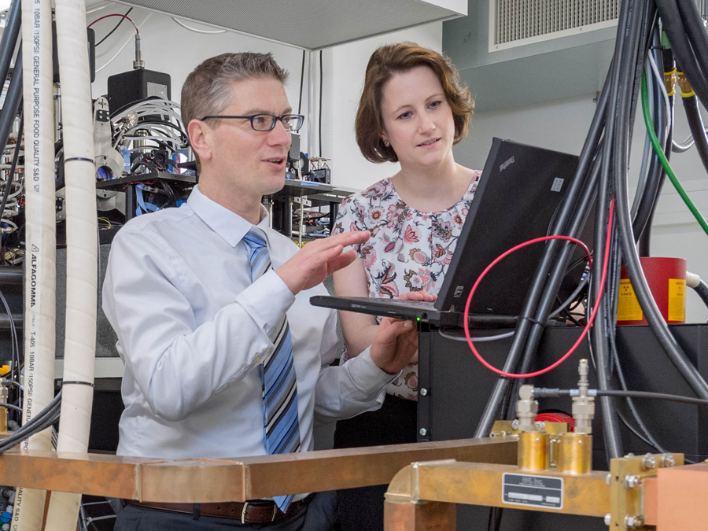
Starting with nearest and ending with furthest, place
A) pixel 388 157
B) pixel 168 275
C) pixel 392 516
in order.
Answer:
pixel 392 516 → pixel 168 275 → pixel 388 157

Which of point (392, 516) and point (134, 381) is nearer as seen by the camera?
point (392, 516)

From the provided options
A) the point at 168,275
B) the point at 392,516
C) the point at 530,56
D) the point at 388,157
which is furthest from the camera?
the point at 530,56

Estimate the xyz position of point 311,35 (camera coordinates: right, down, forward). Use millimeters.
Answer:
(-155, -833, 2822)

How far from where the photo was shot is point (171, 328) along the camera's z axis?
1062mm

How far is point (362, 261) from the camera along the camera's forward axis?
4.98 feet

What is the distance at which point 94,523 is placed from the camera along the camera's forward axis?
219cm

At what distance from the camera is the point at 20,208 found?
1947mm

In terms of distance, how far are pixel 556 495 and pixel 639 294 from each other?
1.00 ft

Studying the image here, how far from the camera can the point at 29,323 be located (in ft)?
2.65

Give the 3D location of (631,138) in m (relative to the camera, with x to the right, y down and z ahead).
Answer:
(0.29, -0.13, 0.83)

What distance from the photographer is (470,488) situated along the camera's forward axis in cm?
52

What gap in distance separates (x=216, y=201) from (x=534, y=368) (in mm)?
660

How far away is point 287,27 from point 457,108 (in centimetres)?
126

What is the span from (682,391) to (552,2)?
325 centimetres

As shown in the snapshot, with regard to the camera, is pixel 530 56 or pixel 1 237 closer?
pixel 1 237

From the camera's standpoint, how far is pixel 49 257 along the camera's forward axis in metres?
0.81

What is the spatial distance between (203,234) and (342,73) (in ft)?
9.13

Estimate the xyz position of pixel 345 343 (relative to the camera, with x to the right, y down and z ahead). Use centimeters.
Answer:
(-2, 15, 147)

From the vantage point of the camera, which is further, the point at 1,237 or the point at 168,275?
the point at 1,237

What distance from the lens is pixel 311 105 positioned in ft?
12.5

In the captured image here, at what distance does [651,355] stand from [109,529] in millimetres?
1921

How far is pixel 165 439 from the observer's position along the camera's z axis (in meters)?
1.14
